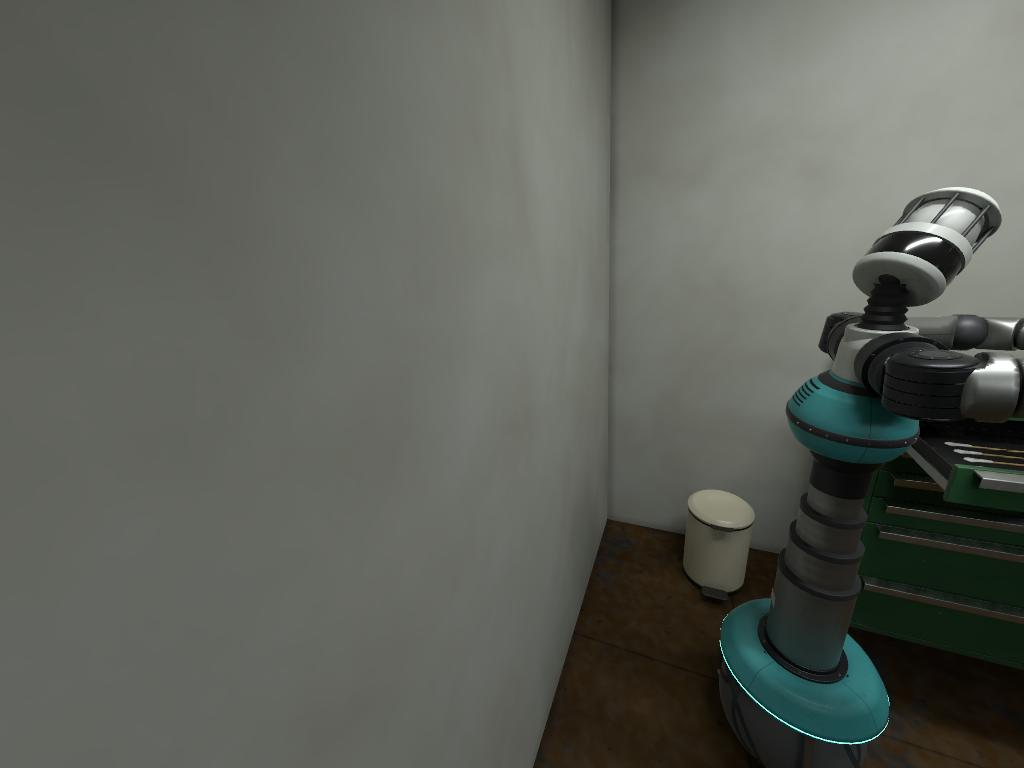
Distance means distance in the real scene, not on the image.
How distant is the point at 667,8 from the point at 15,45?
1810 millimetres

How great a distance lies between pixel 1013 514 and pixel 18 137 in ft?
6.273

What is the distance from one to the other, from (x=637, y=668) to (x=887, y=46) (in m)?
2.174

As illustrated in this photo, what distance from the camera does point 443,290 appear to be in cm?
56.3

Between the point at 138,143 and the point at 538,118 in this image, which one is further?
the point at 538,118

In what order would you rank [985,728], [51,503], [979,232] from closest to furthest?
[51,503] → [979,232] → [985,728]

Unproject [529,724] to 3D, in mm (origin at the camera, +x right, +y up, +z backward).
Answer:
(49, -953, -1085)

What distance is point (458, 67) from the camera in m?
0.560

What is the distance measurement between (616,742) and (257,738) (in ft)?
4.168

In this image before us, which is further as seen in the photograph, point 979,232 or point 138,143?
point 979,232

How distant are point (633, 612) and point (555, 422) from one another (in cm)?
102.7

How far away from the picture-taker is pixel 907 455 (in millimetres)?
1089

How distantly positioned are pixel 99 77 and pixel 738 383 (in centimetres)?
188.4

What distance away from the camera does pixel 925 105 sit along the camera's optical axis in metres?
1.193

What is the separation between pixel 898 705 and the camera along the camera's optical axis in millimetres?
1223

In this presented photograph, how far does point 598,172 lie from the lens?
1405mm

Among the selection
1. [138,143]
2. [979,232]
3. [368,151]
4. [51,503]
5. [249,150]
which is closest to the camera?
[51,503]

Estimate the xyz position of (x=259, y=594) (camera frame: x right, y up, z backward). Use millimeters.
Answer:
(-221, -184, -339)

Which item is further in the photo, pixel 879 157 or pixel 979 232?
pixel 879 157

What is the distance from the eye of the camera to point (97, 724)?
246 millimetres

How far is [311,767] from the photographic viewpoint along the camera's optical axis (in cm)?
40.3

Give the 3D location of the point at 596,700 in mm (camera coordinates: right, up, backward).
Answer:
(283, -1061, -1299)

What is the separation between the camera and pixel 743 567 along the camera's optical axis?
5.278ft
